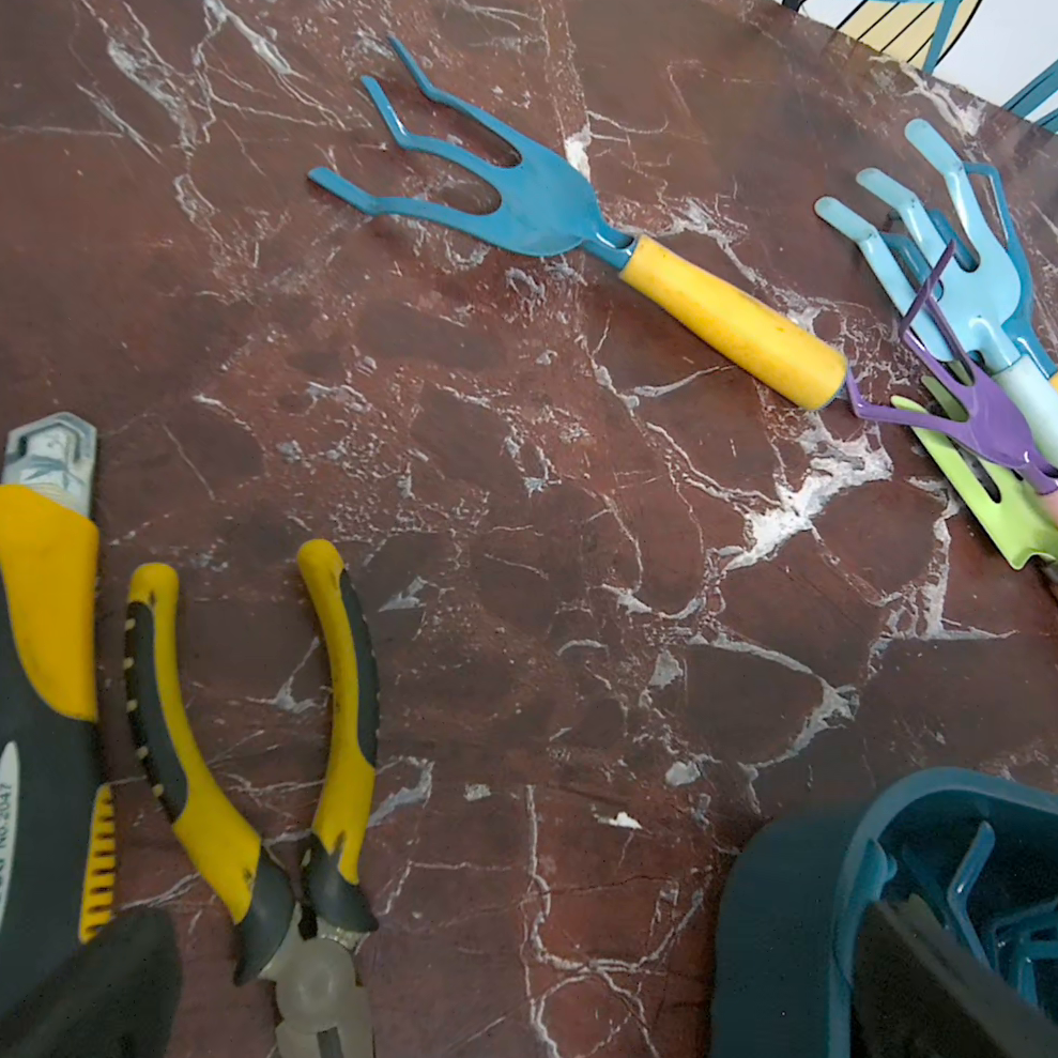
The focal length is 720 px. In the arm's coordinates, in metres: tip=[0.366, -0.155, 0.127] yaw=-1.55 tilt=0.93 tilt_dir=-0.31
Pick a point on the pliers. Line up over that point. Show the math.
Pliers: pixel (305, 930)
Spot straight below the gripper: (356, 895)
Gap right in the image ≈ -0.011 m
Gap up in the image ≈ -0.008 m
Image right, in the arm's axes = (cos(yaw), sin(yaw)) = (cos(-1.55), sin(-1.55)) = (0.021, -1.000)
Image up, in the arm's axes = (-sin(yaw), cos(yaw)) = (1.000, 0.021)
Move = gap right × image right + gap up × image up = -0.011 × (0.021, -1.000) + (-0.008) × (1.000, 0.021) = (-0.008, 0.011) m
New position = tip + move = (0.366, -0.155) + (-0.008, 0.011) = (0.358, -0.144) m
Distance to move = √((-0.008)² + 0.011²) = 0.014 m
Already lined up (within 0.02 m)? 0.014 < 0.02, so yes
